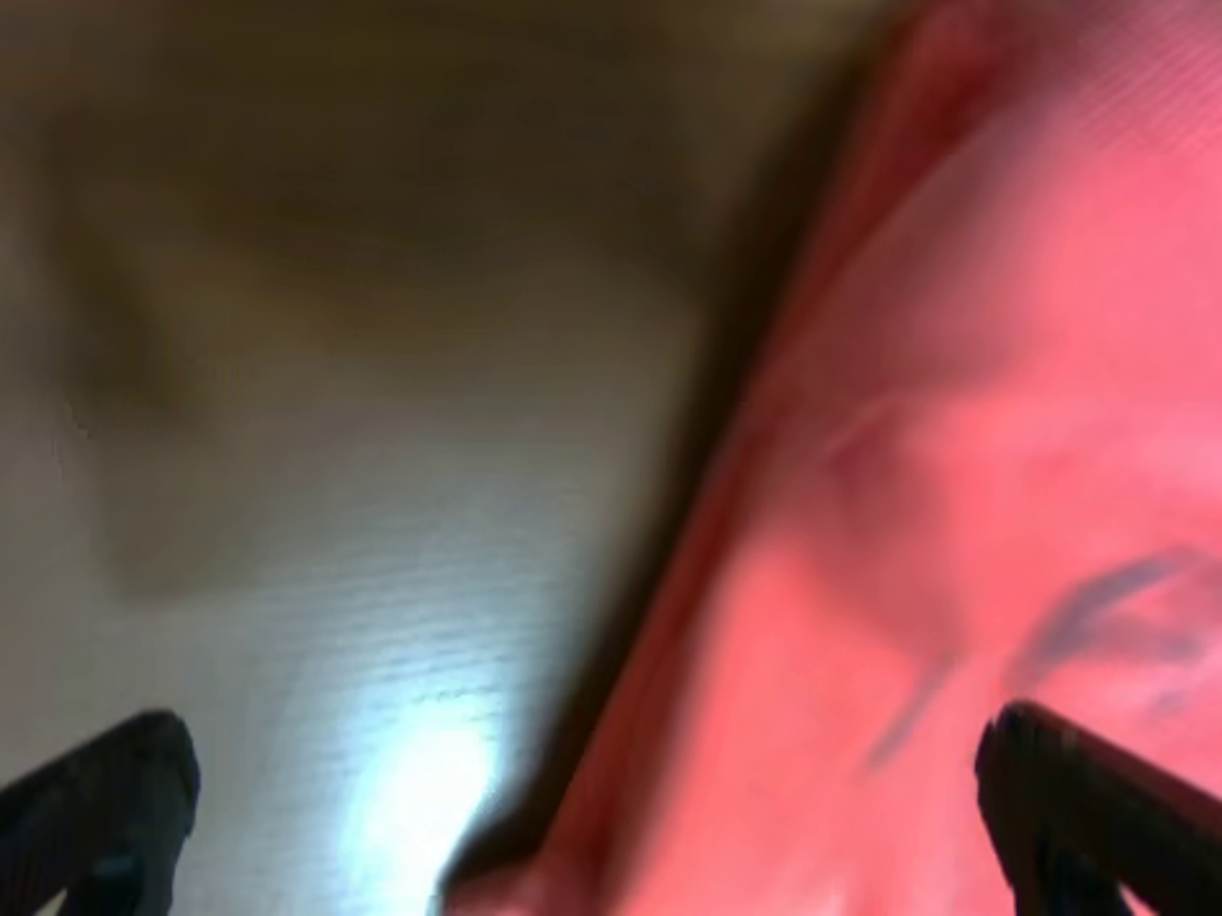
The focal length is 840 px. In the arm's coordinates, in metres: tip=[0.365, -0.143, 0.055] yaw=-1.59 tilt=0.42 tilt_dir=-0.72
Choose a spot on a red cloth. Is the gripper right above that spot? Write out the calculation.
Red cloth: pixel (1056, 503)
Spot straight below the gripper: (487, 584)
Gap right in the picture ~ 0.132 m
Gap up in the picture ~ 0.011 m
Picture right, in the arm's axes = (cos(yaw), sin(yaw)) = (cos(-1.59), sin(-1.59)) = (-0.019, -1.000)
Picture up, in the arm's axes = (-sin(yaw), cos(yaw)) = (1.000, -0.019)
Move = gap right * picture right + gap up * picture up = 0.132 * (-0.019, -1.000) + 0.011 * (1.000, -0.019) = (0.008, -0.132) m
Goal = tip + move = (0.365, -0.143) + (0.008, -0.132) = (0.373, -0.275) m
Distance to move = sqrt(0.008**2 + (-0.132)**2) = 0.132 m
Lined up (within 0.02 m)? 0.132 >= 0.02, so no
